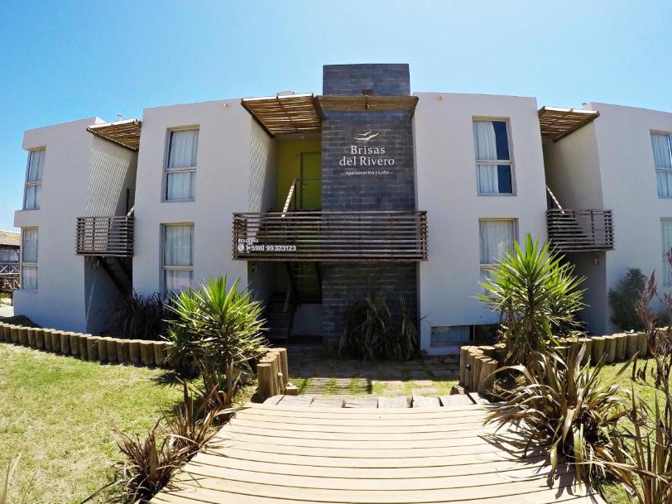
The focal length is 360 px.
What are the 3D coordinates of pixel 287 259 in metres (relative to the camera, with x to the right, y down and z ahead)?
(-1.22, 0.16, 9.53)

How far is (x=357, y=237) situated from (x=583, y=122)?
7.98 metres

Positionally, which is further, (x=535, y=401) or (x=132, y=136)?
(x=132, y=136)

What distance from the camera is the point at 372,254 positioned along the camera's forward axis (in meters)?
9.28

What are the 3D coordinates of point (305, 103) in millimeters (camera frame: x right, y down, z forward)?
(-795, -4110, 9689)

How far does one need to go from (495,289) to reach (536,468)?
3.22 m

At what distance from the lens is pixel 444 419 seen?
15.5 feet

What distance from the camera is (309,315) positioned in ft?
40.4

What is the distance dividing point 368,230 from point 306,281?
4.08m

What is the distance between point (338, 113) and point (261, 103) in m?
2.21

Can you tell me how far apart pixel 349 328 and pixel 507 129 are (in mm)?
7353

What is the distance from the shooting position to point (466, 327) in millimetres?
9890

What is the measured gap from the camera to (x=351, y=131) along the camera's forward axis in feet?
34.1

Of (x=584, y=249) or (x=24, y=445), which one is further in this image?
(x=584, y=249)

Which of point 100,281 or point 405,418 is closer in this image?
point 405,418

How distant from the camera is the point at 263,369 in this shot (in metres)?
5.74

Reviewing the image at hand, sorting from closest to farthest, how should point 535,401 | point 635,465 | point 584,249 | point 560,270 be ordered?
point 635,465 → point 535,401 → point 560,270 → point 584,249

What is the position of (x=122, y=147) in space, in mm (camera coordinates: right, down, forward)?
(-7767, -3891, 13657)

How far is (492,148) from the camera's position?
999 centimetres

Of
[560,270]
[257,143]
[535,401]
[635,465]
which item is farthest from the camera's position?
[257,143]

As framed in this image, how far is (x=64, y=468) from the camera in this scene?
14.5 feet

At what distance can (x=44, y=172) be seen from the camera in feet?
43.2

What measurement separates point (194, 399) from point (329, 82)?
30.9 ft
